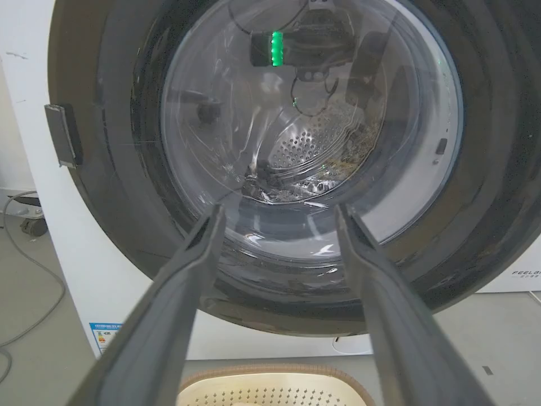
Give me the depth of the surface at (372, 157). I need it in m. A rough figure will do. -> About 0.37 m from the camera.
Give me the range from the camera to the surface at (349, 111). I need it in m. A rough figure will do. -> Its depth is about 0.34 m.
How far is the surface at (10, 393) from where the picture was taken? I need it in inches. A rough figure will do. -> 19 in, roughly.
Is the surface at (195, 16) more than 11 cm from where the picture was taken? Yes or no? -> Yes.
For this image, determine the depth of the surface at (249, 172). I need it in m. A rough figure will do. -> That's 0.38 m.
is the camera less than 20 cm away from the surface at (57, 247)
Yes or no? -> No.
